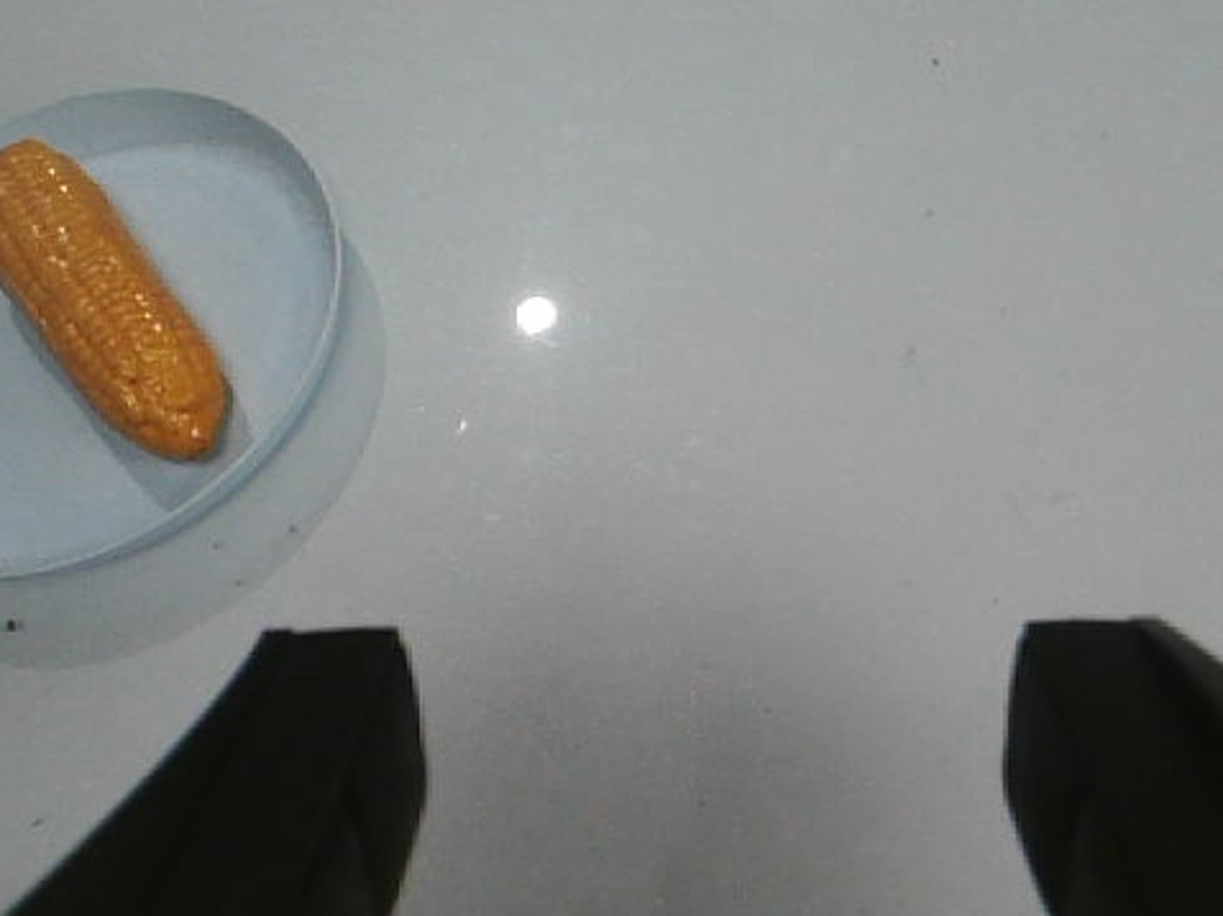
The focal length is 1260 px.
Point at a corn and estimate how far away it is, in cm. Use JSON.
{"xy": [39, 223], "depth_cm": 40.3}
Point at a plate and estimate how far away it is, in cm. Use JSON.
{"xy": [1, 479], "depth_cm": 40.9}
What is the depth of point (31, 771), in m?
0.36
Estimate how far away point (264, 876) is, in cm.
8.0
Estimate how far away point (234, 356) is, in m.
0.42
